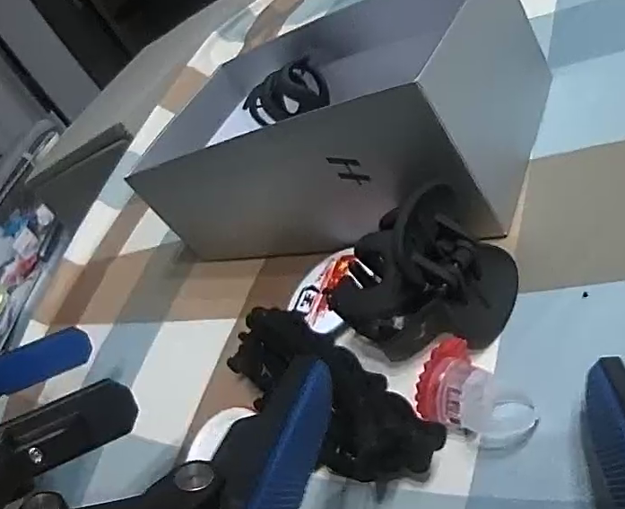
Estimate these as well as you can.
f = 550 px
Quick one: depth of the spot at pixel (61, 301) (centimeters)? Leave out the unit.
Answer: 43.5
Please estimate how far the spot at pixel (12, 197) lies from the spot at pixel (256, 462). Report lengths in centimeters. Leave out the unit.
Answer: 181.8
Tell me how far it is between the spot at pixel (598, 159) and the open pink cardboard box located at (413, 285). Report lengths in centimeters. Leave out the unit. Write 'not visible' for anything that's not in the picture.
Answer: not visible
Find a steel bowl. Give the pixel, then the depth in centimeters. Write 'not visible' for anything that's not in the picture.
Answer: not visible
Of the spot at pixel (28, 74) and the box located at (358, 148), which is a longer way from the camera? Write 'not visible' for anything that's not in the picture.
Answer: spot at pixel (28, 74)
